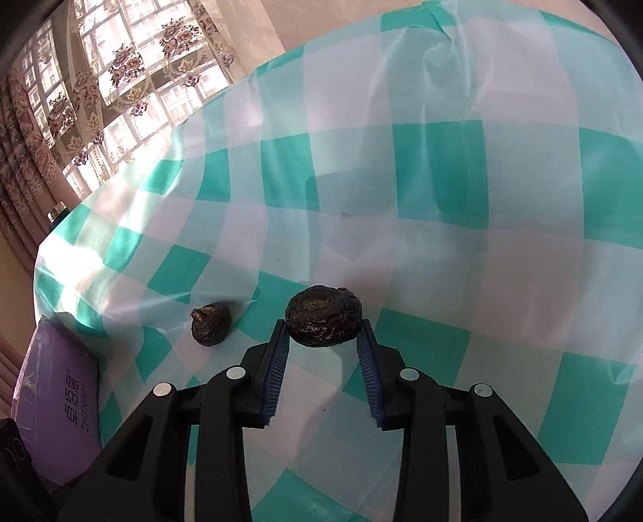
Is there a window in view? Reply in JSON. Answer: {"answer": "yes"}
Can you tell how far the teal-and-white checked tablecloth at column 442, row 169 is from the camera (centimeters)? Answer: About 10.9 cm
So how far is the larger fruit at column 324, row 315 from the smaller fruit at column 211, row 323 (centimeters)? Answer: About 12.0 cm
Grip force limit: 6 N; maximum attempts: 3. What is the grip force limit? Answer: 6 N
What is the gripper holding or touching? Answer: The larger of two dark brown, roundish objects is between its fingertips.
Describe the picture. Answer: A black two-fingered gripper reaches over a checked cloth with two dark brown roundish objects on it, with a purple box at the left and a curtained window behind.
